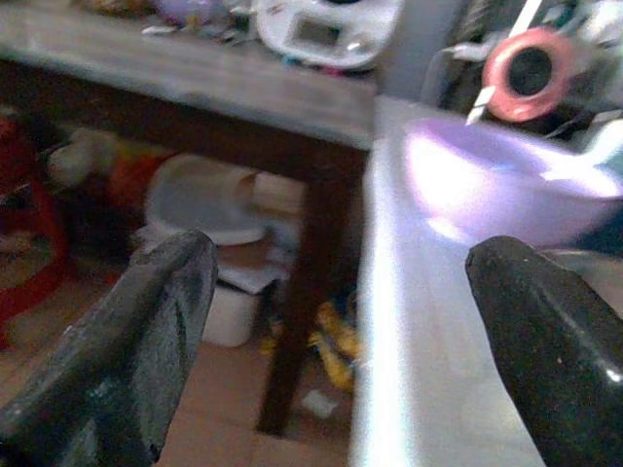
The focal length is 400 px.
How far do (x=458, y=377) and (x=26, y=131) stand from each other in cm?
101.5

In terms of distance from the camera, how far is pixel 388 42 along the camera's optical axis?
0.81 m

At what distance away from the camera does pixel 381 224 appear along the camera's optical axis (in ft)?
0.93

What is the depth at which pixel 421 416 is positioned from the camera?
0.488 ft

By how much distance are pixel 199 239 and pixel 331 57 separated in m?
0.81

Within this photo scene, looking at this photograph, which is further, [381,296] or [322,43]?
[322,43]

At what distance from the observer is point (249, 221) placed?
100.6 cm

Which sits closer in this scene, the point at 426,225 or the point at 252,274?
the point at 426,225

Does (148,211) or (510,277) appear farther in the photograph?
(148,211)

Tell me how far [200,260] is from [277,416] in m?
0.85

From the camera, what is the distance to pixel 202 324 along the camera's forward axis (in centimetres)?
9.4

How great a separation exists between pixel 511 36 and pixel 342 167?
0.46 m

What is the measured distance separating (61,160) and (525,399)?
1.23m

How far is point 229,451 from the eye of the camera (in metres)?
0.82

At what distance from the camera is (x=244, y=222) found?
39.32 inches

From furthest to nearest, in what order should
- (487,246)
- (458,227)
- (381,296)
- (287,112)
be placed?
(287,112) → (458,227) → (381,296) → (487,246)

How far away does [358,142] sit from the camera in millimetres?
496

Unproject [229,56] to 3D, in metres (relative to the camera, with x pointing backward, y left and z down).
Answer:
(-0.769, 0.156, -0.330)

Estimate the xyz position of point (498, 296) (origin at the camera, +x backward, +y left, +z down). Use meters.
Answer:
(-0.086, -0.041, 0.015)

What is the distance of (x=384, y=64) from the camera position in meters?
0.85

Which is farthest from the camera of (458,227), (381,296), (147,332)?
(458,227)

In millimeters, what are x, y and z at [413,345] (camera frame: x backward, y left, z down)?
(-181, -48, 55)

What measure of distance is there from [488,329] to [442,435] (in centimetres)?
7.4
